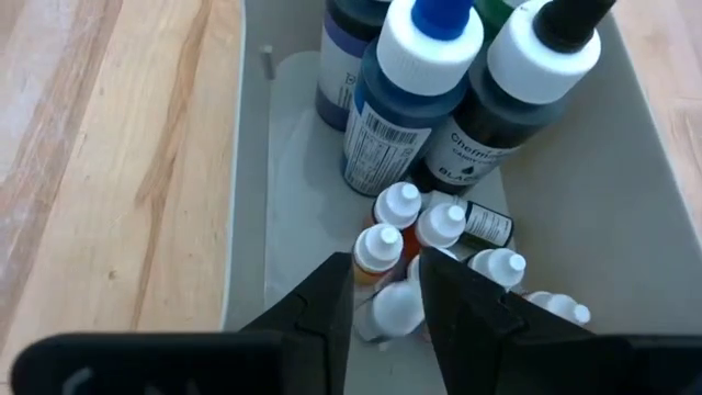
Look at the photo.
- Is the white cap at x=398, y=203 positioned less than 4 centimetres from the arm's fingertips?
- yes
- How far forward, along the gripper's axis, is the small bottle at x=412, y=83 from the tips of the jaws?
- Measured along the approach axis, the fingertips are short of the small bottle at x=412, y=83 by 16 millimetres.
